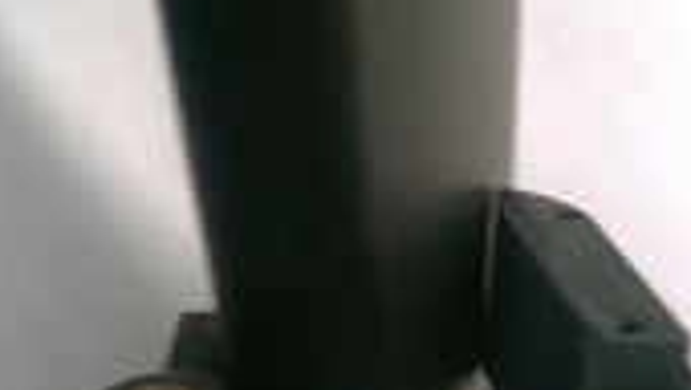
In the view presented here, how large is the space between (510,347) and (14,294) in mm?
116

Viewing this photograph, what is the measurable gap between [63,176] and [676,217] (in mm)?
156

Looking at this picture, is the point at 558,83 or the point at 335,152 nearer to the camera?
the point at 335,152

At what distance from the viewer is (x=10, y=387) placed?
16.7 centimetres

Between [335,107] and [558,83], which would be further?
[558,83]

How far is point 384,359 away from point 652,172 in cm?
19.1

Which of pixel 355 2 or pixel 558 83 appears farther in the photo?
pixel 558 83

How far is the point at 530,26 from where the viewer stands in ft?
0.836

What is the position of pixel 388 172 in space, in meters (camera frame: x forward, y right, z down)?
(0.064, 0.003, -0.002)

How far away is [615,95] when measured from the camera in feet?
0.824

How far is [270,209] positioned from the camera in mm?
61

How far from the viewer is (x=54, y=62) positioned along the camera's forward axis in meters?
0.206

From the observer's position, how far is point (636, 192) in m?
0.235

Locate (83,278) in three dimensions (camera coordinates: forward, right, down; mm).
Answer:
(182, -54, 17)

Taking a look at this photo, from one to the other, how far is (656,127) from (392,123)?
0.664 feet

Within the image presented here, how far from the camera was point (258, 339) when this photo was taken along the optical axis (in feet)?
0.220

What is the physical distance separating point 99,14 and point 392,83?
0.169 m

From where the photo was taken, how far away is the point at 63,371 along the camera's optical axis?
17.1 cm

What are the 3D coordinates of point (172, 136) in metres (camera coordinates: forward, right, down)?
(0.204, -0.040, -0.014)

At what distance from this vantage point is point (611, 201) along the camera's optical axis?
0.760 ft

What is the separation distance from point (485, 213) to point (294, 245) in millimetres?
52
